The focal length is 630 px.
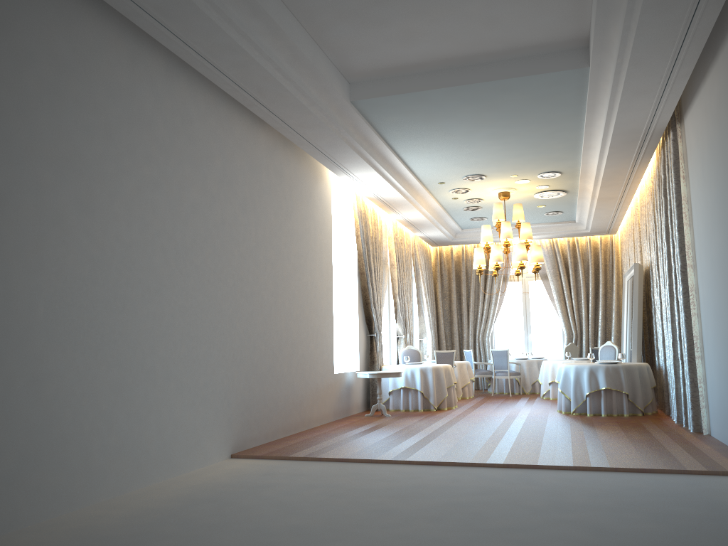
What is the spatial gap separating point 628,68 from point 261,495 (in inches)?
221

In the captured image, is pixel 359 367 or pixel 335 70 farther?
pixel 359 367

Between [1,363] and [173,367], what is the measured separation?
2021 millimetres

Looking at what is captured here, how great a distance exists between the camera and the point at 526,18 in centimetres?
660

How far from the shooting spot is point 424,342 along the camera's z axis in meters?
16.9

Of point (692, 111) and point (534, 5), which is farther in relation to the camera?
point (692, 111)

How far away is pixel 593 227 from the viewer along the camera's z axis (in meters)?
15.7

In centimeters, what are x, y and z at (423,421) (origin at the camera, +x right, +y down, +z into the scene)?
(95, 237, 1010)

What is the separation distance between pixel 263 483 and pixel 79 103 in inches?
144

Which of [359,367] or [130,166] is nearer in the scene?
[130,166]

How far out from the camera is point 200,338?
6696 millimetres

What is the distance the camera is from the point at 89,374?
16.8 feet

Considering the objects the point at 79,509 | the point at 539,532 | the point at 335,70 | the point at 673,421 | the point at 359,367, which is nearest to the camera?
the point at 539,532

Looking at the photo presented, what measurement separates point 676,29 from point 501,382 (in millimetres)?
11118

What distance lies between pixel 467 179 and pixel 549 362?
4740mm

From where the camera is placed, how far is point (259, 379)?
26.1 ft

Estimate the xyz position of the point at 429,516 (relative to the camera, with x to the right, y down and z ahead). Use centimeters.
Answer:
(47, 174, 451)

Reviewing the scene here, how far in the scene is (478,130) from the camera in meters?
9.26

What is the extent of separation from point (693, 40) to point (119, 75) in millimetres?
5426

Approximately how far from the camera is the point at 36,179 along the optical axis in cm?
470

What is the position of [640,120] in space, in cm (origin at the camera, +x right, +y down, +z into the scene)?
(362, -200, 825)

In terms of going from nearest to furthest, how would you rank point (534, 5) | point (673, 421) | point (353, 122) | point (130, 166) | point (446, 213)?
point (130, 166), point (534, 5), point (353, 122), point (673, 421), point (446, 213)

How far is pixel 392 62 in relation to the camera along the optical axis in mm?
7553
